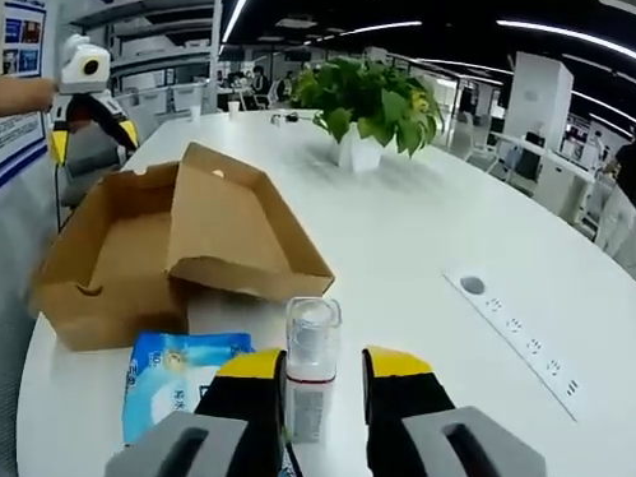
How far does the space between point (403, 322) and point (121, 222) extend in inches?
18.83

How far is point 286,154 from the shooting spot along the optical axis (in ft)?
2.466

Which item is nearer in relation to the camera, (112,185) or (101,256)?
(101,256)

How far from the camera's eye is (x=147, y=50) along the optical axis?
250.8 cm

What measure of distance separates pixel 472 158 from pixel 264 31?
5.481 meters

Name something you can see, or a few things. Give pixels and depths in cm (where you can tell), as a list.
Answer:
- flat white socket strip (520,339): 24.3 cm
- potted plant (367,110): 54.0 cm
- blue wipes pack (176,378): 16.1 cm
- open brown cardboard box (138,250): 33.7 cm
- small clear bottle (310,365)
- large white table (425,237): 42.5 cm

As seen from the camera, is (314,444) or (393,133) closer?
(314,444)

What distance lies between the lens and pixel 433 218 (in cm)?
48.3

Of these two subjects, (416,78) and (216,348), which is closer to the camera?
(216,348)

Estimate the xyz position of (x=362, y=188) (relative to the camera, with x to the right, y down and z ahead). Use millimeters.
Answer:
(98, -110, 578)

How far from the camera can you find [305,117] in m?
1.345

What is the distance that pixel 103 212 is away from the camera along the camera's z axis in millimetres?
347

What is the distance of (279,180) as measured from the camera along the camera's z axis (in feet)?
1.911

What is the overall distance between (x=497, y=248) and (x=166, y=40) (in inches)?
173.78

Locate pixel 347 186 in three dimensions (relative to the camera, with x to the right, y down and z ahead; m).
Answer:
(0.064, -0.113, 0.577)

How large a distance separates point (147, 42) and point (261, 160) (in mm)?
3832

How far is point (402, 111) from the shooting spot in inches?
19.79

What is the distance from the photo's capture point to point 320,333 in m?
0.115
